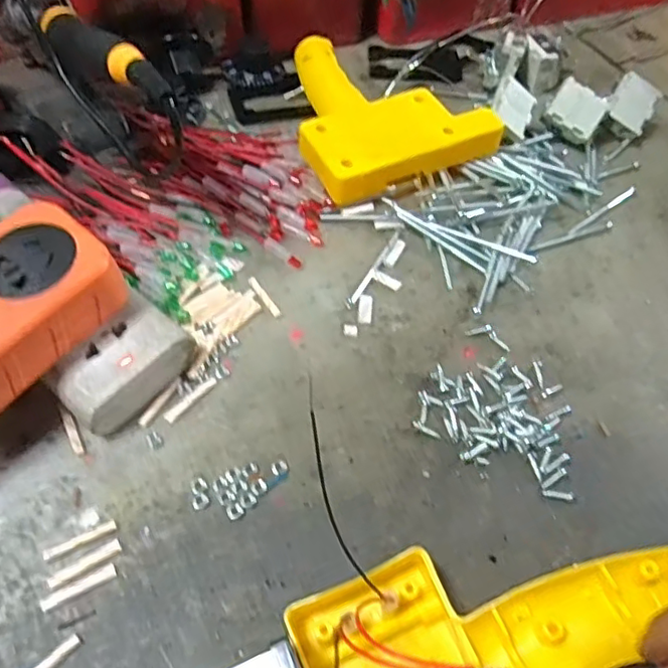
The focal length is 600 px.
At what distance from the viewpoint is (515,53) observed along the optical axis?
45.8 cm

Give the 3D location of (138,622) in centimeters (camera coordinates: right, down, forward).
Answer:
(-7.8, 11.5, 24.2)

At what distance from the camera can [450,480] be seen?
0.286 m

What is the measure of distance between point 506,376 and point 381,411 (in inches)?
2.77

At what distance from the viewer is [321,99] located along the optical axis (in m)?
0.425

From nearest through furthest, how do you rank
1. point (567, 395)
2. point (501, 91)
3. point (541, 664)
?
point (541, 664) → point (567, 395) → point (501, 91)

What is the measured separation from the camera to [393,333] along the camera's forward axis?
33.6 centimetres

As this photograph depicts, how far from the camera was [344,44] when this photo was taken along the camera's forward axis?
51.0 cm

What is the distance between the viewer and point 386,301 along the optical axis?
0.349 meters

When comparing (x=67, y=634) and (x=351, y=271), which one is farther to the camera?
(x=351, y=271)

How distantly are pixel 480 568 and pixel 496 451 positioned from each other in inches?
2.25

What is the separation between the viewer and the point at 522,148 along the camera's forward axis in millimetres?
428

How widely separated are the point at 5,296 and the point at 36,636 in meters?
0.138

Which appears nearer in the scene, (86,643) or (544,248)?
(86,643)

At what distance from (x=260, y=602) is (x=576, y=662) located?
12.3 centimetres

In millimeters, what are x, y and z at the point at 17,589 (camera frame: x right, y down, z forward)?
(-129, 104, 247)

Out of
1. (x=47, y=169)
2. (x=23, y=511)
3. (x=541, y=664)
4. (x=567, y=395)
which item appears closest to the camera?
(x=541, y=664)

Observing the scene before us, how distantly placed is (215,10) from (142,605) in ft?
1.345

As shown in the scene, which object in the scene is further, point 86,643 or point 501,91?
point 501,91

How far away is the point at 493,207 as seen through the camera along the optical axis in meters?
0.392

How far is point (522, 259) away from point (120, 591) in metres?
0.275

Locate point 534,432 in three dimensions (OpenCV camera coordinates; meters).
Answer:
(0.099, 0.049, 0.299)

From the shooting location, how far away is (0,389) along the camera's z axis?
256 millimetres
